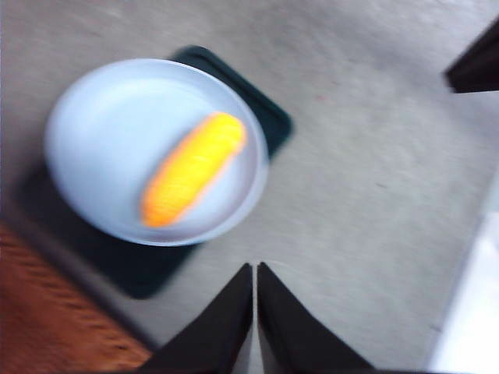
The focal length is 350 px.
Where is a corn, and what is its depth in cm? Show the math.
Position in the image: (192, 167)
Endpoints: (144, 223), (235, 116)
Apparent span = √((235 − 144)² + (223 − 116)²) = 140 px
Real span ≈ 14.2 cm
Distance = focal length × real span / apparent span = 350 × 14.2 / 140 = 35.5 cm
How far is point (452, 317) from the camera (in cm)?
39.2
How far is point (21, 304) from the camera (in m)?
0.293
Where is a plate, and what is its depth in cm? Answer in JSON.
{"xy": [101, 125], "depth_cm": 36.7}
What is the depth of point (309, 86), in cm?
46.8
